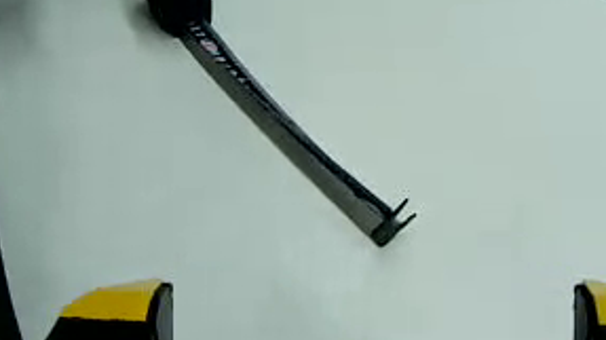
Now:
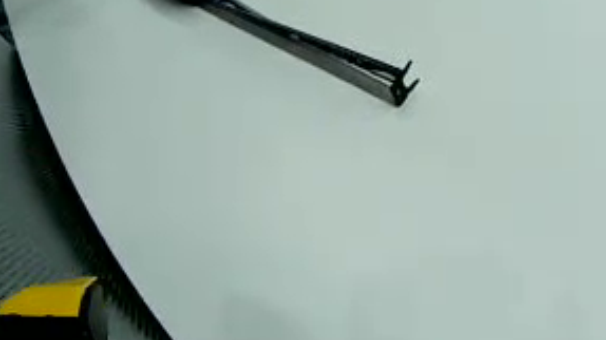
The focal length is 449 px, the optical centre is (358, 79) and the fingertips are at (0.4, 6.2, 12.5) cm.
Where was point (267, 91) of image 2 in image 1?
[227, 187]
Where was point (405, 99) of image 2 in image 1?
[392, 238]
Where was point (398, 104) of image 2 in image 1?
[382, 243]
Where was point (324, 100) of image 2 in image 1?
[295, 217]
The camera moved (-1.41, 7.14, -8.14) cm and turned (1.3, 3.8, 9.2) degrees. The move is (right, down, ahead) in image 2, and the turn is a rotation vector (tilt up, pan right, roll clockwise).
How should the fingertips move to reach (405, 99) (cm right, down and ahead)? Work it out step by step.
Match in image 1: (392, 238)
Lens distortion: small
With the camera's turn undone = (392, 238) rotated by (-1.3, -3.8, -9.2) degrees = (388, 244)
Disparity in y = 244 - 99 = 145 px
Pixels from centre = 244 - 79 = 165 px
Depth = (focal length * move down - pixels from centre * move ahead) / disparity = (449 * 7.14 - 165 * (-8.14)) / 145 = (3205.86 - (-1343.1)) / 145 = 4548.96 / 145 = 31.4 cm
Right of the camera = (x - centre x) * depth / focal length = (405 - 358) * 31.4 / 449 = 3.3 cm
Down from the camera = (y - centre y) * depth / focal length = (99 - 79) * 31.4 / 449 = 1.4 cm
Offset = (right, down, depth) - fingertips = (3.3, 1.4, 31.4) - (0.4, 6.2, 12.5) = (2.9, -4.8, 18.9) cm
Is that point where the fingertips would close? no
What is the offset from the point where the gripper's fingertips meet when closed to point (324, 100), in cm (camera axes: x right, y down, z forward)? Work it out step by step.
Match in image 1: (295, 217)
Lens distortion: small
With the camera's turn undone = (295, 217) rotated by (-1.3, -3.8, -9.2) degrees = (288, 241)
Disparity in y = 241 - 100 = 141 px
Pixels from centre = 241 - 79 = 162 px
Depth = (focal length * move down - pixels from centre * move ahead) / disparity = (449 * 7.14 - 162 * (-8.14)) / 141 = (3205.86 - (-1318.68)) / 141 = 4524.54 / 141 = 32.1 cm
Right of the camera = (x - centre x) * depth / focal length = (324 - 358) * 32.1 / 449 = -2.4 cm
Down from the camera = (y - centre y) * depth / focal length = (100 - 79) * 32.1 / 449 = 1.5 cm
Offset = (right, down, depth) - fingertips = (-2.4, 1.5, 32.1) - (0.4, 6.2, 12.5) = (-2.8, -4.7, 19.6) cm
Is that point where the fingertips would close? no
